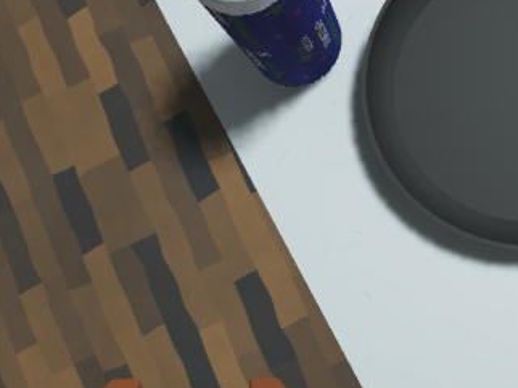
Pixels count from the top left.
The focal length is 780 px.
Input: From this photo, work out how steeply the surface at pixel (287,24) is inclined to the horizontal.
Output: ~90°
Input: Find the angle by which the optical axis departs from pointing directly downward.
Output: ~15°
